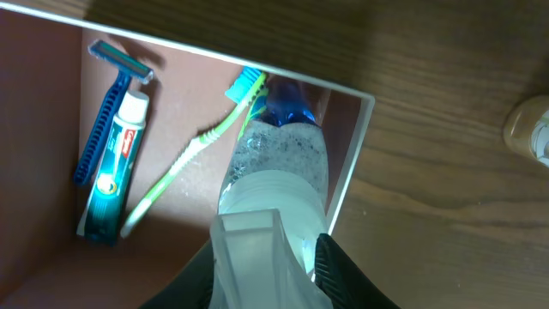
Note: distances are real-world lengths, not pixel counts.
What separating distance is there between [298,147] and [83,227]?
21.9 cm

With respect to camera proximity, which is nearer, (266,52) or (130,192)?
(266,52)

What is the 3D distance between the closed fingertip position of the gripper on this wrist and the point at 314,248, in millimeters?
15

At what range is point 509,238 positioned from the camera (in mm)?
242

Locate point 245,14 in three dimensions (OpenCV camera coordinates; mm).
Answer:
(-18, -97, 194)

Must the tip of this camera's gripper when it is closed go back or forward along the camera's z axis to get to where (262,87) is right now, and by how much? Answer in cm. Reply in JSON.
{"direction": "forward", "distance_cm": 10.4}

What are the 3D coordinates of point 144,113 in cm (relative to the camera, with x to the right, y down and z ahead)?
(-9.2, -2.9, 20.0)

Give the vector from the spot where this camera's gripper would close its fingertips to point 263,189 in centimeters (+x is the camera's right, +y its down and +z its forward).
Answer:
(-0.3, -2.1, 1.4)

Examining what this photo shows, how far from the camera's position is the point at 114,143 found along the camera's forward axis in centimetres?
20.1

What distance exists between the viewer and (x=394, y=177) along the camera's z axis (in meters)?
0.228

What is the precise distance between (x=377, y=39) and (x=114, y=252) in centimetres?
27.8

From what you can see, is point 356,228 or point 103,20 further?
point 356,228

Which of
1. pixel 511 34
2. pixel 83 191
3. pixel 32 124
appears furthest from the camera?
pixel 83 191

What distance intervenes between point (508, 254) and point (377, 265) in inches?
4.56

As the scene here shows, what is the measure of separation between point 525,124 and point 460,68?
2.33 inches

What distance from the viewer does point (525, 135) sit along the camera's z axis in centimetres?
19.3

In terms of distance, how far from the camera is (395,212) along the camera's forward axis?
0.238 meters

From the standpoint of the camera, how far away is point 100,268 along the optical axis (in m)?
0.226

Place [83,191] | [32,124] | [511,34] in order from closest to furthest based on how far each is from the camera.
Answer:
1. [32,124]
2. [511,34]
3. [83,191]

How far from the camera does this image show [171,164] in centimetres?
22.7

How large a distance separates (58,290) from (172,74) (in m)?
0.176

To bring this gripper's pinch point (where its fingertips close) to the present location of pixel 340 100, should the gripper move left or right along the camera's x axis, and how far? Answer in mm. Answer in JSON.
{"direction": "right", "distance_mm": 47}

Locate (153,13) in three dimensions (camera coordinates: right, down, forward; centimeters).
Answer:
(-8.3, -9.9, 19.5)

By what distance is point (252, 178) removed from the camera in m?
0.113

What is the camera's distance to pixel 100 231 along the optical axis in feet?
0.779

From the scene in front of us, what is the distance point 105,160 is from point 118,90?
0.053m

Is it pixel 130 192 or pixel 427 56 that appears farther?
pixel 130 192
